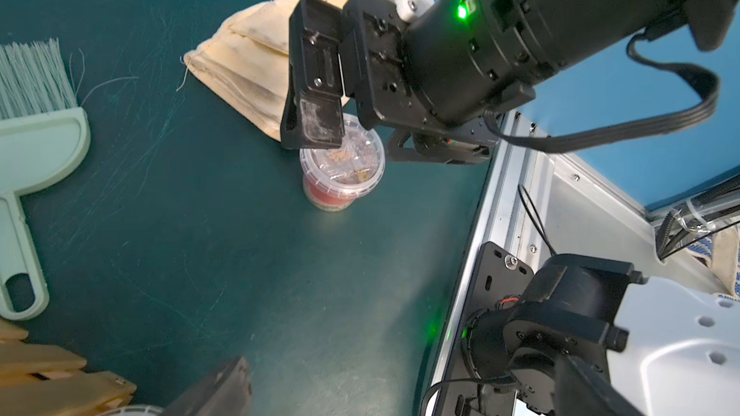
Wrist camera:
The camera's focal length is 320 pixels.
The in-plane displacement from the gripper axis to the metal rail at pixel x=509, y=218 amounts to 129 mm to the right and 119 mm down.
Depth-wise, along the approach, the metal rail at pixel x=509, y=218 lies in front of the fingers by 257 mm.
